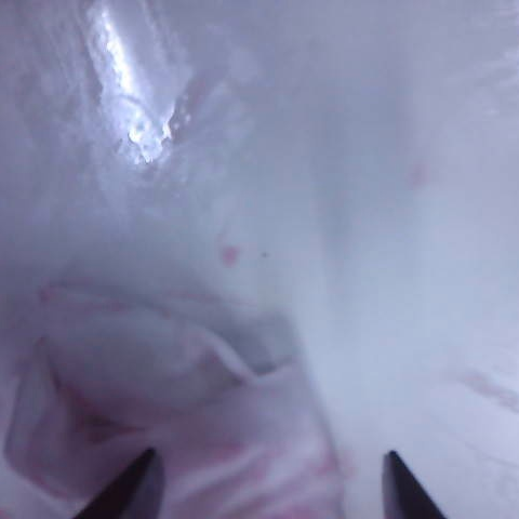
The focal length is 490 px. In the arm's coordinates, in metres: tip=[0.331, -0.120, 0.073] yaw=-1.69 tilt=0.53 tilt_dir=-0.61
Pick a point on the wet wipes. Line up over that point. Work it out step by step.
Wet wipes: pixel (170, 411)
Going straight down, the gripper lands at: (240, 380)
Gap right in the picture ≈ -0.019 m
Gap up in the picture ≈ -0.007 m
Picture right, in the arm's axes = (cos(yaw), sin(yaw)) = (cos(-1.69), sin(-1.69)) = (-0.119, -0.993)
Picture up, in the arm's axes = (-sin(yaw), cos(yaw)) = (0.993, -0.119)
Move = gap right × picture right + gap up × picture up = -0.019 × (-0.119, -0.993) + (-0.007) × (0.993, -0.119) = (-0.005, 0.020) m
Goal = tip + move = (0.331, -0.120) + (-0.005, 0.020) = (0.326, -0.100) m
Length of the move = √((-0.005)² + 0.020²) = 0.021 m
Lined up to begin with (within 0.02 m)? 0.021 ≥ 0.02, so no
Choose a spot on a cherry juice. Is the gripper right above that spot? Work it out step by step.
Cherry juice: pixel (228, 256)
Going straight down, the gripper lands at: (240, 380)
Gap right in the picture ≈ -0.004 m
Gap up in the picture ≈ 0.037 m
Picture right, in the arm's axes = (cos(yaw), sin(yaw)) = (cos(-1.69), sin(-1.69)) = (-0.119, -0.993)
Picture up, in the arm's axes = (-sin(yaw), cos(yaw)) = (0.993, -0.119)
Move = gap right × picture right + gap up × picture up = -0.004 × (-0.119, -0.993) + 0.037 × (0.993, -0.119) = (0.037, 0.000) m
Goal = tip + move = (0.331, -0.120) + (0.037, 0.000) = (0.368, -0.120) m
Length of the move = √(0.037² + 0.000²) = 0.037 m
Lined up (within 0.02 m)? 0.037 ≥ 0.02, so no
